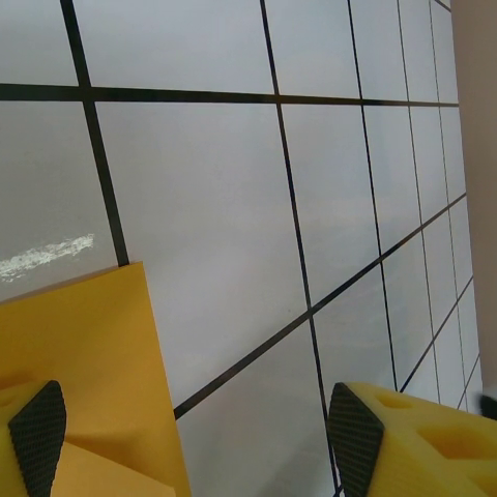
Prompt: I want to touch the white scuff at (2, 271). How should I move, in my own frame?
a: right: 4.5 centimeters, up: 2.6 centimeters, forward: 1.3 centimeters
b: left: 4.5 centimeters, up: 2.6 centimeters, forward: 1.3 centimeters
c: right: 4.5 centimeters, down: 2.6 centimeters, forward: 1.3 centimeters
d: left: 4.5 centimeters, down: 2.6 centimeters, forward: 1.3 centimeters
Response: b: left: 4.5 centimeters, up: 2.6 centimeters, forward: 1.3 centimeters

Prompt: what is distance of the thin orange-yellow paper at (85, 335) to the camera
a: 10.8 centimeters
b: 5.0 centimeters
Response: a: 10.8 centimeters

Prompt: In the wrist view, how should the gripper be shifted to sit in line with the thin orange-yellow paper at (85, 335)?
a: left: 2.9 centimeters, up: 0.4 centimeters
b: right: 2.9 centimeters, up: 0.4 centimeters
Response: a: left: 2.9 centimeters, up: 0.4 centimeters

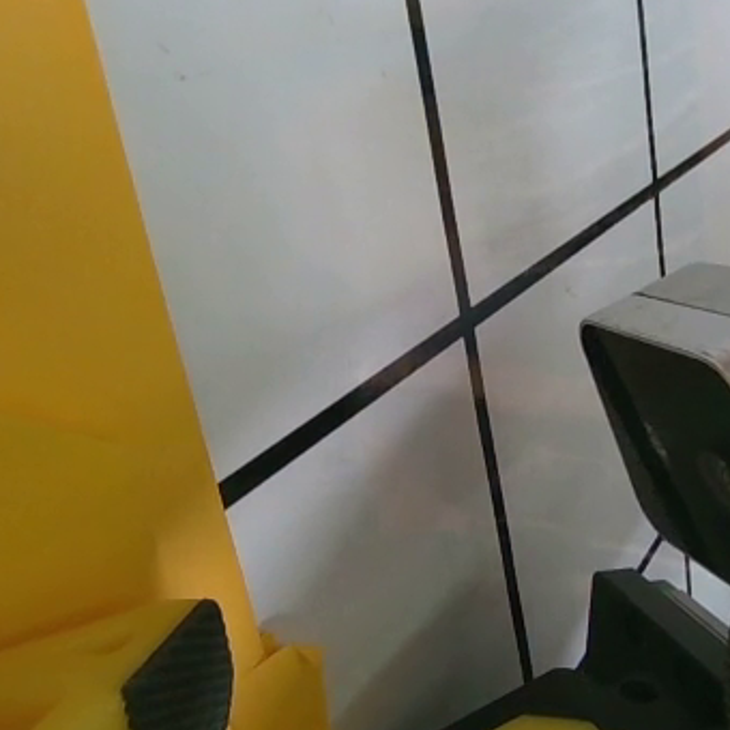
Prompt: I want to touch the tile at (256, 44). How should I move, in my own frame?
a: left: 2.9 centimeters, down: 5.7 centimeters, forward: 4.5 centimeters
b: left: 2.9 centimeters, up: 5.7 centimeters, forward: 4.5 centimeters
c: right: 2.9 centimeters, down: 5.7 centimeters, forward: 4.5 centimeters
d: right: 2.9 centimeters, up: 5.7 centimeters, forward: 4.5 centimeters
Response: b: left: 2.9 centimeters, up: 5.7 centimeters, forward: 4.5 centimeters

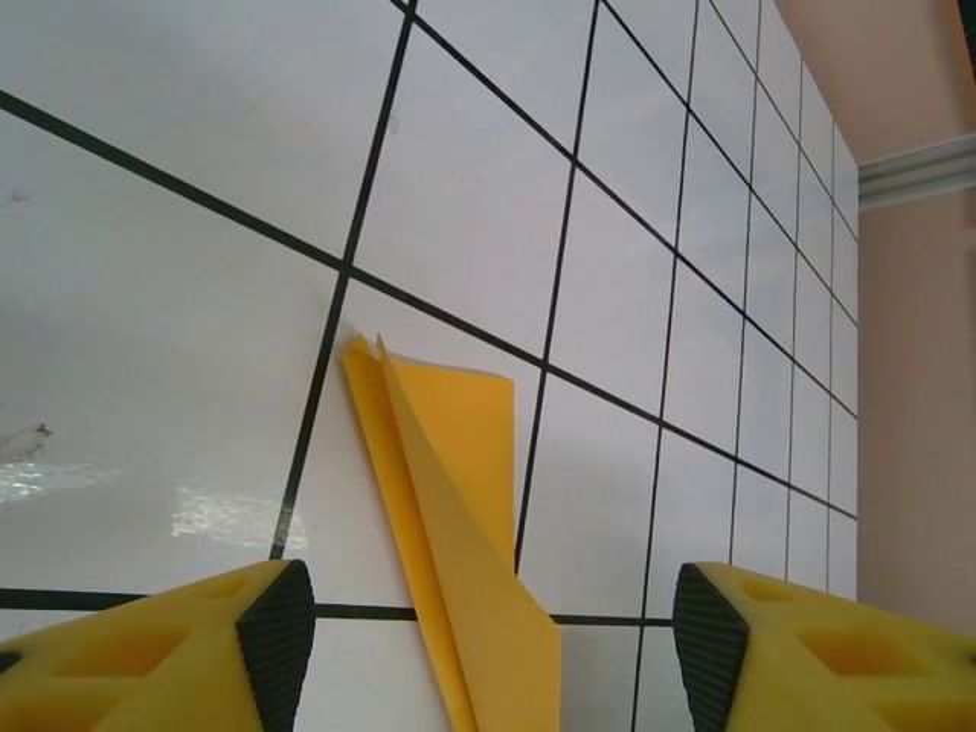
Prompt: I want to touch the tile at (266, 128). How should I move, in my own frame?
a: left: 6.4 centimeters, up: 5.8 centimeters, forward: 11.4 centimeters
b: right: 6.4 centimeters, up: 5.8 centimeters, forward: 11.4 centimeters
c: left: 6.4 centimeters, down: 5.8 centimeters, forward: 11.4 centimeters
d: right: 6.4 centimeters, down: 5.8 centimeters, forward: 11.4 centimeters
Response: a: left: 6.4 centimeters, up: 5.8 centimeters, forward: 11.4 centimeters

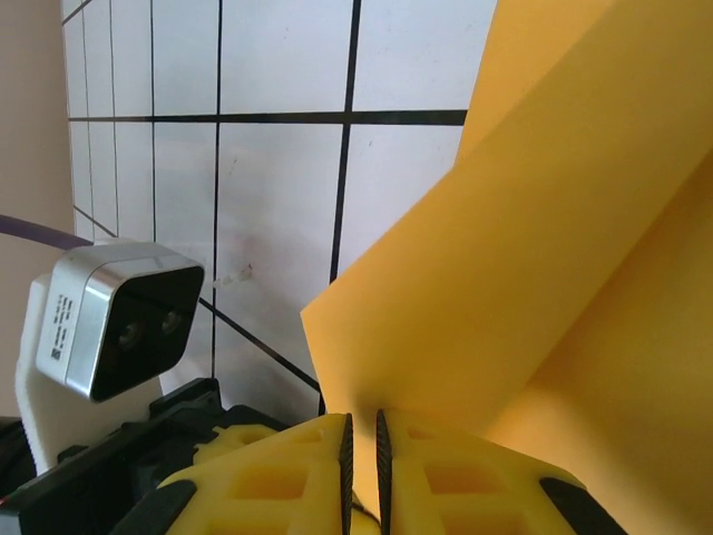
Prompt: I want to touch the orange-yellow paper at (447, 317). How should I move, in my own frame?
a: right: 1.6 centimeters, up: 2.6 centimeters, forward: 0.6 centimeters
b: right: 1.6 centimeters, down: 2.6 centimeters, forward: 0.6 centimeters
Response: a: right: 1.6 centimeters, up: 2.6 centimeters, forward: 0.6 centimeters

